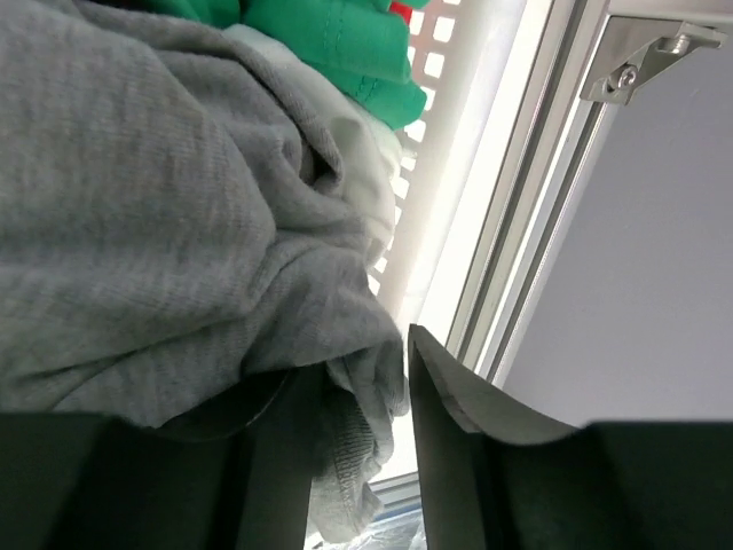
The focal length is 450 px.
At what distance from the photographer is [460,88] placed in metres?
0.156

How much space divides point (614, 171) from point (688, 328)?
12.3 centimetres

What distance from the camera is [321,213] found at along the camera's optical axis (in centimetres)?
12.0

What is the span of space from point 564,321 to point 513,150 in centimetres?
17.4

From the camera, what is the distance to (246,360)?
0.342 ft

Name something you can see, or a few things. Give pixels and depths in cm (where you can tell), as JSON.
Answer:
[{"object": "aluminium frame post", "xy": [538, 229], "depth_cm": 30.1}, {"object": "green garment", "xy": [332, 46]}]

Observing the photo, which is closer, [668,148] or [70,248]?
[70,248]

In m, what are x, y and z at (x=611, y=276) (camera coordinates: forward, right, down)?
(0.344, 0.188, -0.003)

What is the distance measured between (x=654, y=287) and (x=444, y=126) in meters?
0.240

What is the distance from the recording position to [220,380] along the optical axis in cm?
9.5

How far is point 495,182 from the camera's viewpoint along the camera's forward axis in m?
0.299

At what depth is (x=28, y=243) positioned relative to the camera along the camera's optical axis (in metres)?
0.078

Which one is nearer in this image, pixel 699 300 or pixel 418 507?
pixel 699 300

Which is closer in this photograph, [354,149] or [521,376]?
[354,149]

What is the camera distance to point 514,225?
0.981 ft

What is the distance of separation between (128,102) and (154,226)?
0.073 feet

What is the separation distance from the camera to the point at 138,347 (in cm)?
8.6

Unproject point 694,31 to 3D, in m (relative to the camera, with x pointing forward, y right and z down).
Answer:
(0.208, 0.153, -0.117)
